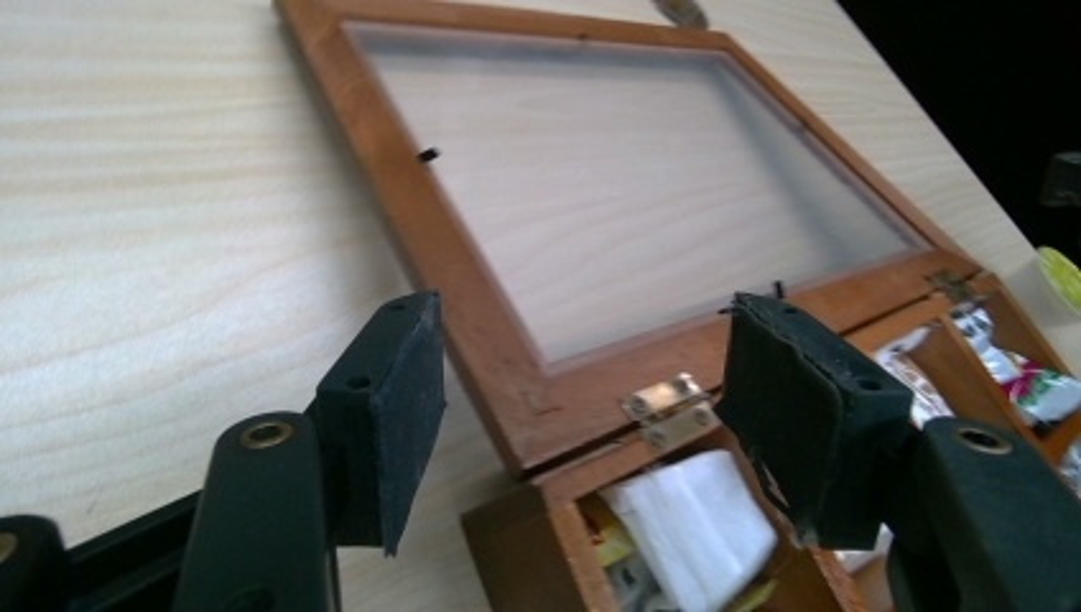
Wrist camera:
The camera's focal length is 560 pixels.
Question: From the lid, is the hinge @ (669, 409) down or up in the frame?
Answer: down

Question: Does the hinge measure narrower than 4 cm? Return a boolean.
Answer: true

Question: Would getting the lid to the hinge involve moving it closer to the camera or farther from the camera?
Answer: closer

